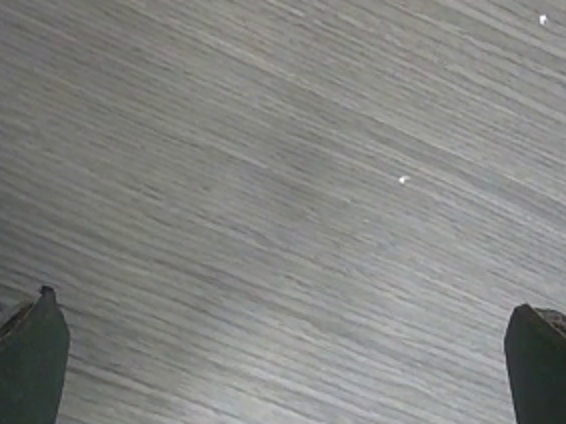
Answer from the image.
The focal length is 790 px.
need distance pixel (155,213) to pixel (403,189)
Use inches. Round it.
Approx. 3 in

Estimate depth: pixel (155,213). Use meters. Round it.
Approx. 0.25 m

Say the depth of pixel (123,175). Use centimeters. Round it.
Approx. 25 cm

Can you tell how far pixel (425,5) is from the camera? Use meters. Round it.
Approx. 0.26 m

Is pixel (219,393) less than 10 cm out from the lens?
No

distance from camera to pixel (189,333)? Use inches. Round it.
Approx. 10 in

